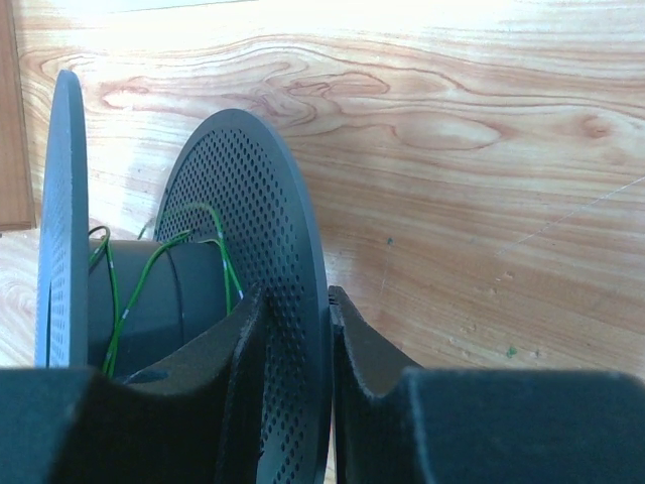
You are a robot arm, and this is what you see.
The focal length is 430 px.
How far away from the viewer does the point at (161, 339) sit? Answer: 6.2in
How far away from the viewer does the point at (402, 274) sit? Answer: 7.6in
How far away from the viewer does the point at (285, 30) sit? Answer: 8.4in
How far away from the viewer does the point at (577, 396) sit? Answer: 1.3in
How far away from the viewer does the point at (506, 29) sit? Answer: 6.4in
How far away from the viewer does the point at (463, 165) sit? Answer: 6.9in
